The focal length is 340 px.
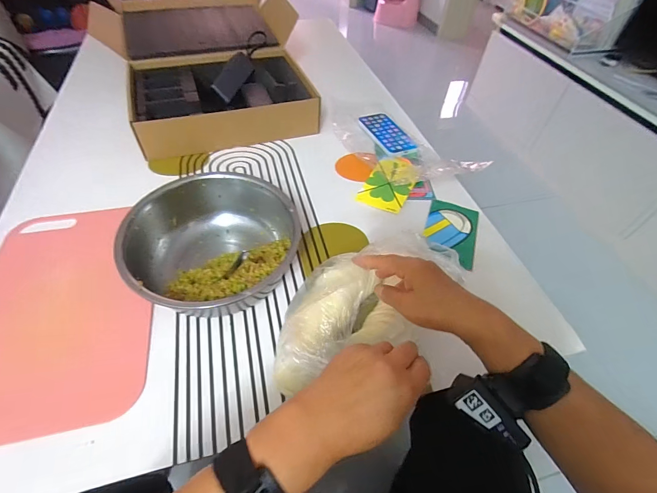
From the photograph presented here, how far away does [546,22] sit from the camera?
4.134 feet

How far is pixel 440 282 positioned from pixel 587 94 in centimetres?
127.3

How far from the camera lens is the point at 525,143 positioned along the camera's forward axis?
5.039 feet

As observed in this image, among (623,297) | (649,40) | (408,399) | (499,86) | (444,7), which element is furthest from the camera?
(444,7)

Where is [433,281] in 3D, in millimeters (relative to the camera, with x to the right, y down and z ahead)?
(97, 32, 311)

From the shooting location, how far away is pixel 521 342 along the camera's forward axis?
28.0cm

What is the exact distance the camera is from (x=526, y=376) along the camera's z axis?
27.9 centimetres

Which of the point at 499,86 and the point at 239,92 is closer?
the point at 239,92

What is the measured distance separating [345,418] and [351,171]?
497 mm

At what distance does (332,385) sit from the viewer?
0.257 m

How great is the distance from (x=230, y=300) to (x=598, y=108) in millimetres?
1363

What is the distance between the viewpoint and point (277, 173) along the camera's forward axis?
0.654 metres

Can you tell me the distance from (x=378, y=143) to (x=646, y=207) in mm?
1043

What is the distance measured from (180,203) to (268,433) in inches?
14.28

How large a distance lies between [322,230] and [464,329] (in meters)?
0.312

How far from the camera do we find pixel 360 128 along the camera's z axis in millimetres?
753

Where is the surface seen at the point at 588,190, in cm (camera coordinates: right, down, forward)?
(103.1, -22.0, 134.3)

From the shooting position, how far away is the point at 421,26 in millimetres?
2448

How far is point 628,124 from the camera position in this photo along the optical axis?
1.052m

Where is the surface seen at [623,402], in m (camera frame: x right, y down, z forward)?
(1.154, 0.608, 1.325)

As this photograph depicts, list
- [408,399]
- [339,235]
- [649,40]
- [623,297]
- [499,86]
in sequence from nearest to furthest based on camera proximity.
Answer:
[408,399] → [339,235] → [649,40] → [623,297] → [499,86]

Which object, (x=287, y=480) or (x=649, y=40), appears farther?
(x=649, y=40)

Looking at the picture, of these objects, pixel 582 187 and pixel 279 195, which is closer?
pixel 279 195
